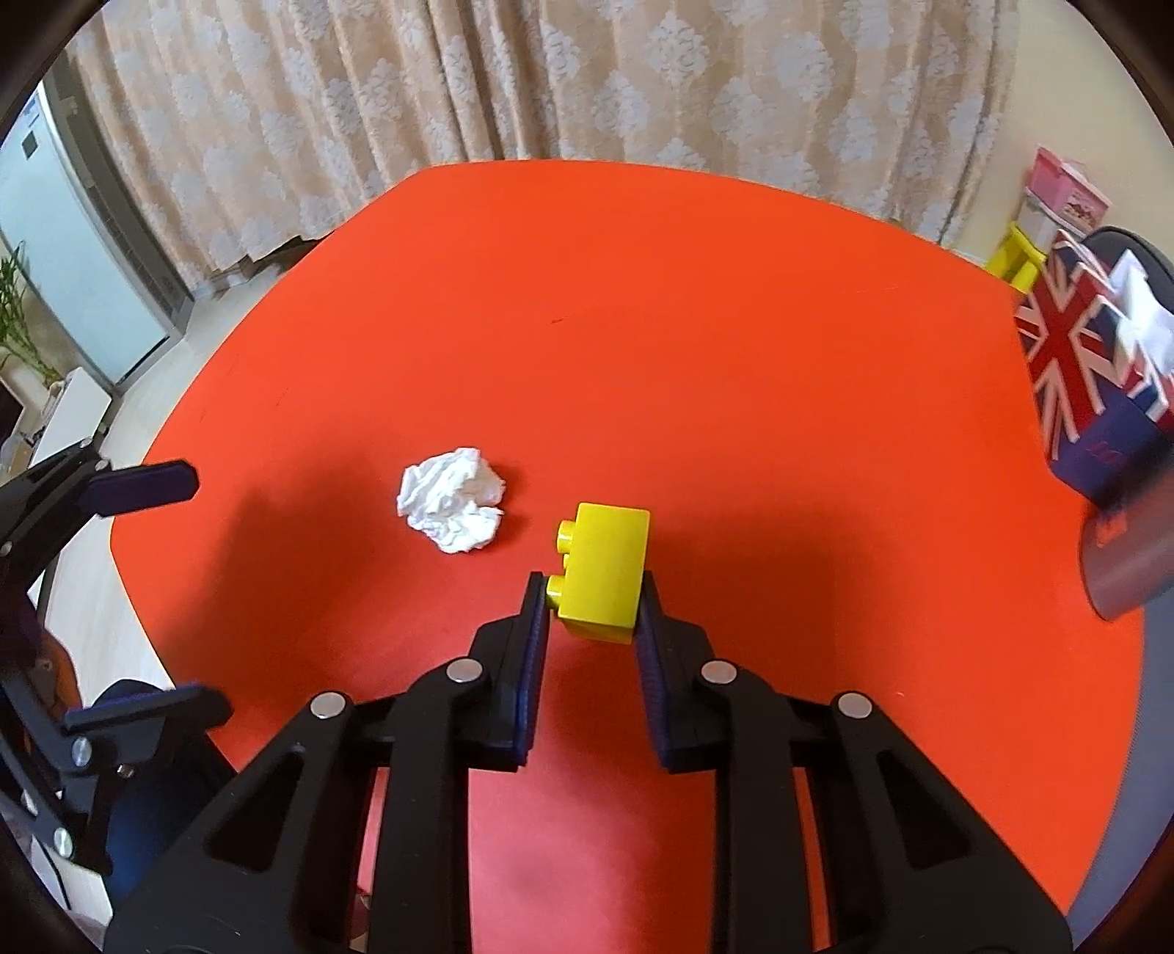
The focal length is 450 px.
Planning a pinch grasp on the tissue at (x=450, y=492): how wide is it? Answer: 4 cm
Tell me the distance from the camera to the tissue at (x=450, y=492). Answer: 16 cm
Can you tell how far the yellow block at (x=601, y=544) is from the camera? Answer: 11 cm
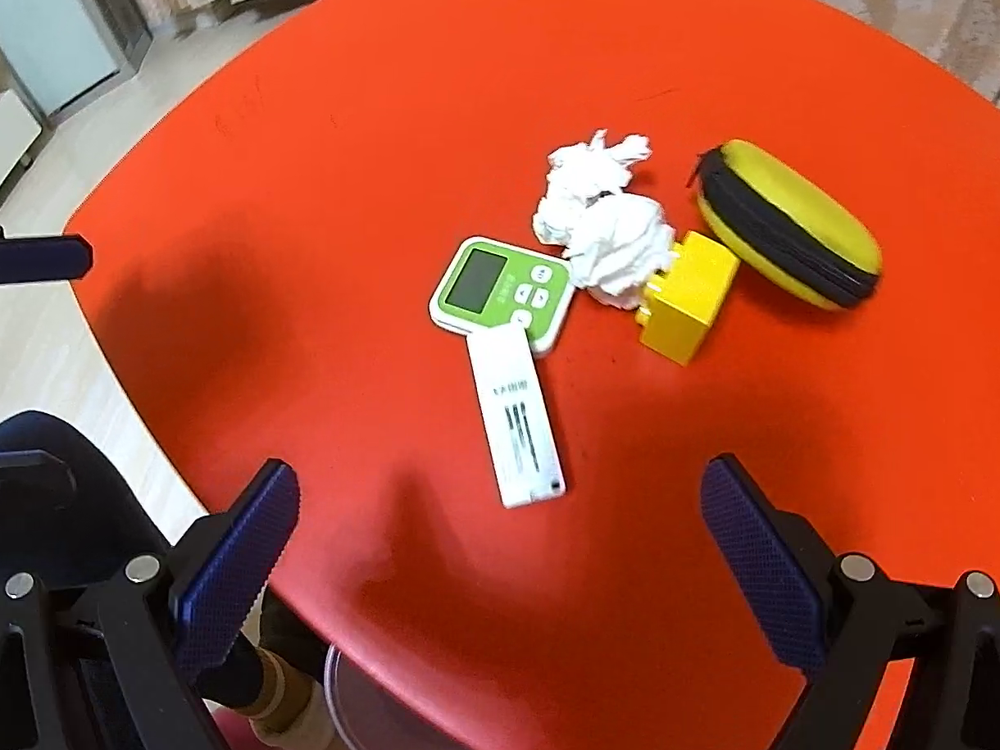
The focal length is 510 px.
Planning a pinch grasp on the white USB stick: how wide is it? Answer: 2 cm
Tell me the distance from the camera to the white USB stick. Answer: 15 cm
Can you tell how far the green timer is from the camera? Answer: 18 cm
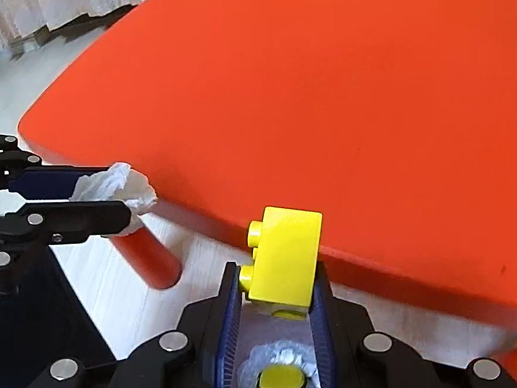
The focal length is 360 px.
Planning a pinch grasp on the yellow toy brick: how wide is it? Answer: 2 cm
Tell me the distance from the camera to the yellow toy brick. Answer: 11 cm
